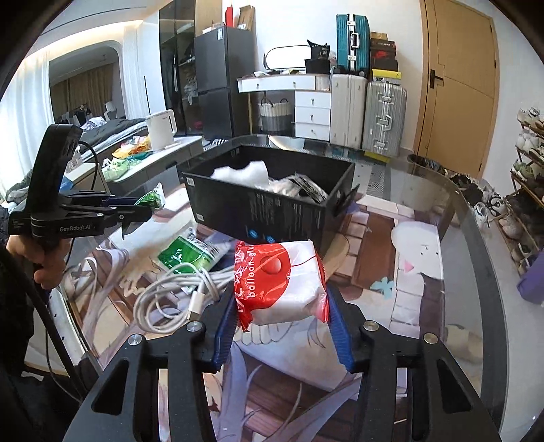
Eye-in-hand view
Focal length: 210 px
1. Moving the kettle away from the photo's centre by pushing: which side is the pusher on, right or left?
Right
2. Sweeping the gripper from the image's right edge toward its left edge, which object does it meet first, the packet near (278, 279) or the kettle?
The packet
3. Which side of the photo, top or bottom, should a crop start from so that the kettle disappears before the packet near (278, 279)?
Top
4. To stretch a string straight from the camera to one object, which needs the shorter string, the kettle or the packet near (278, 279)?
The packet
